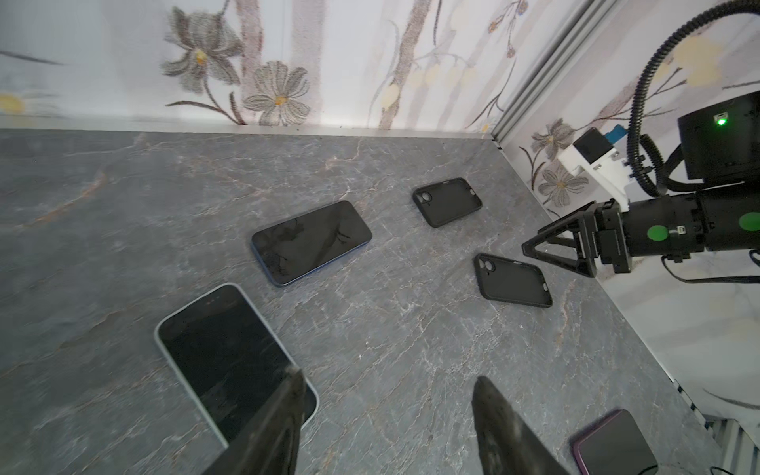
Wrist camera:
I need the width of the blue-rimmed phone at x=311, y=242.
Approximately 7.3 centimeters.
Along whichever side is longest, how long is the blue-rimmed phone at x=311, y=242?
14.6 centimeters or so.
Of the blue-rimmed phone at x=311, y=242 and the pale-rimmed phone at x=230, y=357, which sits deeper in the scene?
The more distant is the blue-rimmed phone.
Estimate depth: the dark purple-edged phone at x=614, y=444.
Depth: 36.0 centimeters.
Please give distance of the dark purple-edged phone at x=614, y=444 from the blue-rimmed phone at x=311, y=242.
I'd say 48.0 centimeters.
